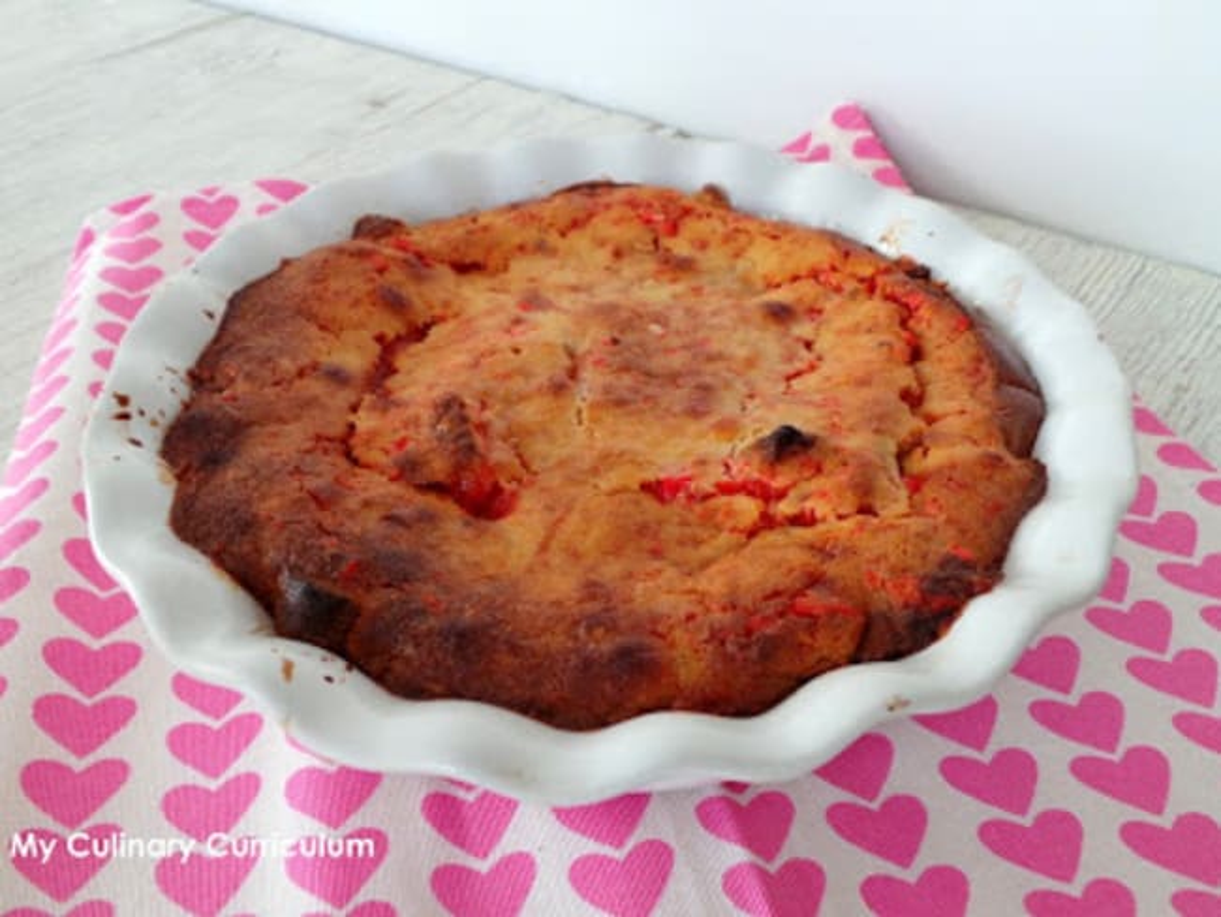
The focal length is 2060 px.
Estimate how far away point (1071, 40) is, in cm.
74.4
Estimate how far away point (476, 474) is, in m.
0.559
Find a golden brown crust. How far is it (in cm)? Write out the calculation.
Pixel: (607, 453)
Endpoints: (164, 446), (1035, 461)
Size in pixels = sqrt((1035 - 164)^2 + (461 - 446)^2) = 871 px
True size: about 24.0 cm
Distance = focal length * true size / size in pixels = 2060 * 24.0 / 871 = 56.8 cm
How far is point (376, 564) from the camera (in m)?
0.527
